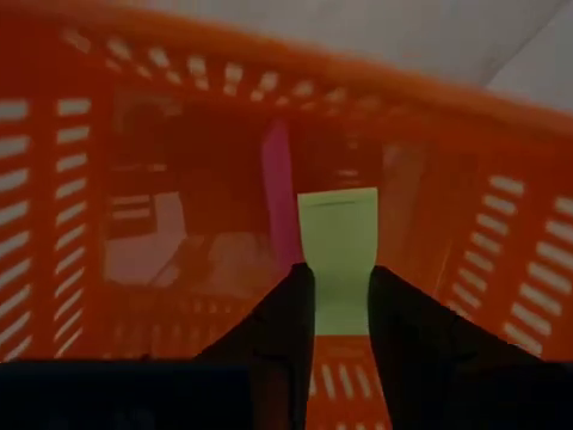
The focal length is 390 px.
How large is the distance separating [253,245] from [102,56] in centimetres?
7.0

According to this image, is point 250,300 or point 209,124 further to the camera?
point 250,300

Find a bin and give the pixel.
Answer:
[32,239]

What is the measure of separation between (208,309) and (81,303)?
41mm

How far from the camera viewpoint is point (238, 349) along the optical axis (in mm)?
62

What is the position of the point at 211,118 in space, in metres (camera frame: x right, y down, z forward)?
(-0.022, -0.028, 0.115)

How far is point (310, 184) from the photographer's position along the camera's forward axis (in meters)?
0.12

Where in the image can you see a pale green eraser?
[338, 244]

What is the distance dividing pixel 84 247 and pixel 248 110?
0.07 metres

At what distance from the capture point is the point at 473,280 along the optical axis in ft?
0.45

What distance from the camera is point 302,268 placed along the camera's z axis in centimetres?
10.1

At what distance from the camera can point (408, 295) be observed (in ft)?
0.27

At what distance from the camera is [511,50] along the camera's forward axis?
0.422ft

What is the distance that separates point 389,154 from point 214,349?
3.46 inches

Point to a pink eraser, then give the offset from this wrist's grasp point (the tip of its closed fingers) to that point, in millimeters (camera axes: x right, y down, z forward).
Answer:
[277, 196], offset (-19, -26, 7)

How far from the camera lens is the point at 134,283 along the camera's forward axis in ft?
0.43

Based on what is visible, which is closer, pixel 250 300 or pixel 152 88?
pixel 152 88

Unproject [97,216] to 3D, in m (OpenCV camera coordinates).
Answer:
(-0.058, 0.001, 0.121)

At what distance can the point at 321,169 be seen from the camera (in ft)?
0.41

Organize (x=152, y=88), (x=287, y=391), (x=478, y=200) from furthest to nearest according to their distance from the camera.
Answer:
(x=478, y=200) > (x=152, y=88) > (x=287, y=391)
